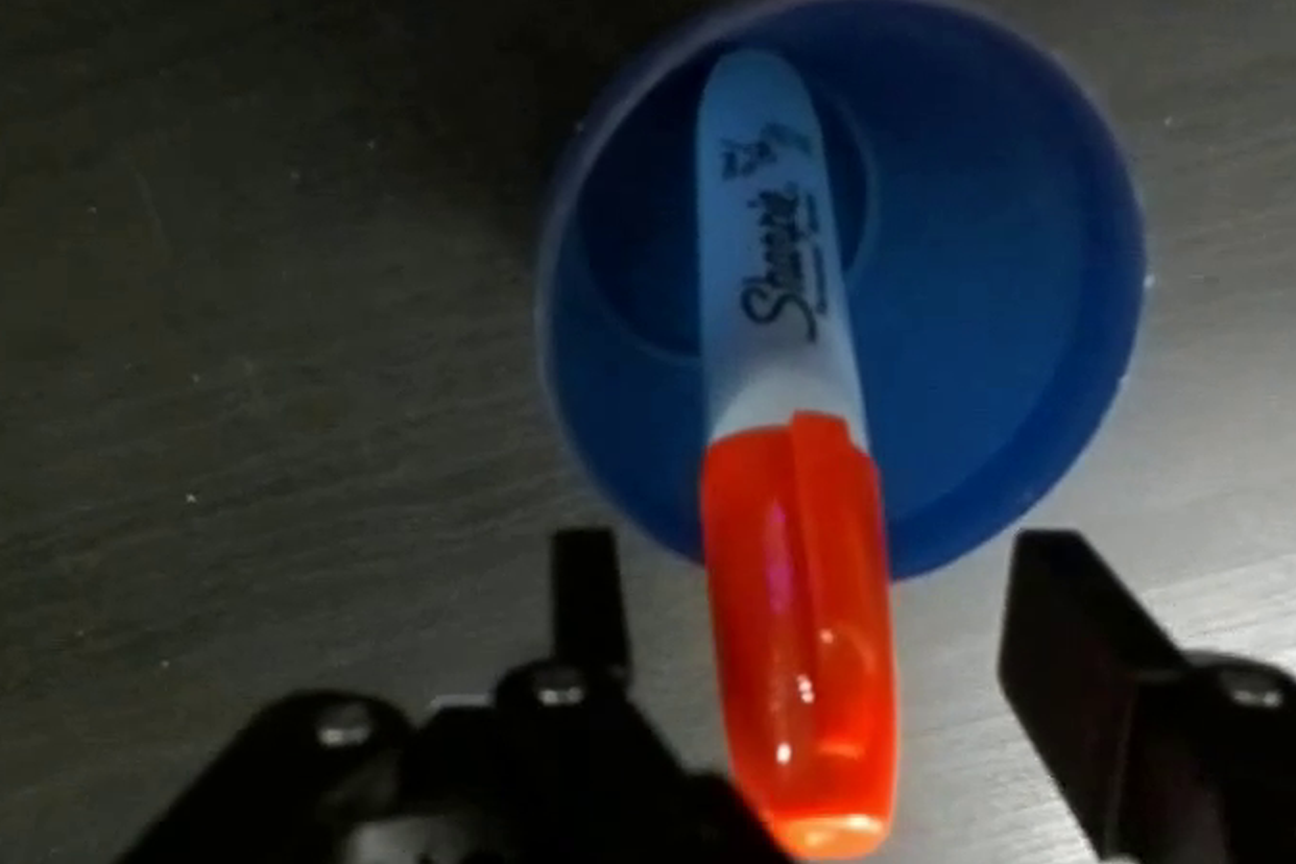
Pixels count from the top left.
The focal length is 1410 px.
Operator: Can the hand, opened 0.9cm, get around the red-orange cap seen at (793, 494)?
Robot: No
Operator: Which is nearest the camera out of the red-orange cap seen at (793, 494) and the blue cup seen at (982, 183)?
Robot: Looks like the red-orange cap.
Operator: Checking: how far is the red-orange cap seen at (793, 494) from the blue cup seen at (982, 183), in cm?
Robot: I'd say 6.9cm.
